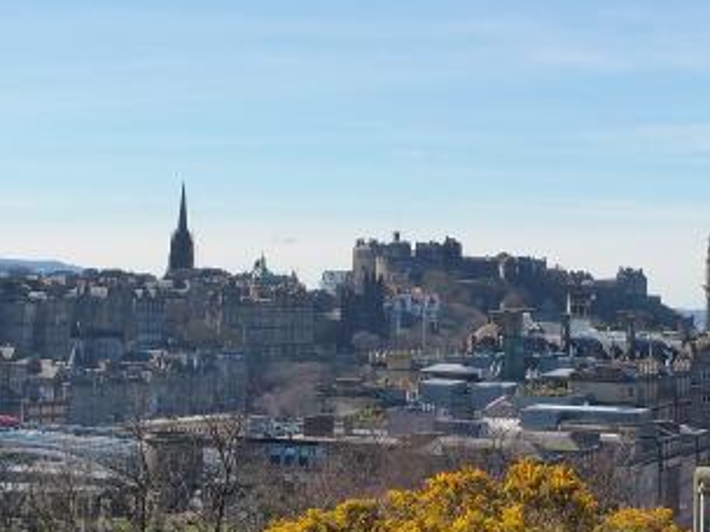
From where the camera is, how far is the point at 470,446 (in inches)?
2941

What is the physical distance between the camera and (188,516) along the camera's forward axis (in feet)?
178

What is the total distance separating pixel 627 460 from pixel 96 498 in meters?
32.7

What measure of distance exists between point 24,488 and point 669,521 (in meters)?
37.9

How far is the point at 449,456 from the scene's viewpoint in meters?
71.5

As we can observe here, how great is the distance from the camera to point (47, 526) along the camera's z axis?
138 feet

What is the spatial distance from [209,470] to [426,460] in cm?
828

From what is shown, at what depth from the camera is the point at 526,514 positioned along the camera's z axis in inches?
836

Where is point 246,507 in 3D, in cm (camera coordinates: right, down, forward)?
(-296, 660, 5301)

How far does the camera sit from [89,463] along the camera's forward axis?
7320cm

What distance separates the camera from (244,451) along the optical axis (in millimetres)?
73086

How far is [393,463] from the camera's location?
228 feet

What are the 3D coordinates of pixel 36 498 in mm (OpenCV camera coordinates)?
(-8149, 5944, 49728)

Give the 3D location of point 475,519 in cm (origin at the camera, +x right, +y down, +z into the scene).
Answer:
(122, 258, 1975)

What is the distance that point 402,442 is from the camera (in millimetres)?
75405
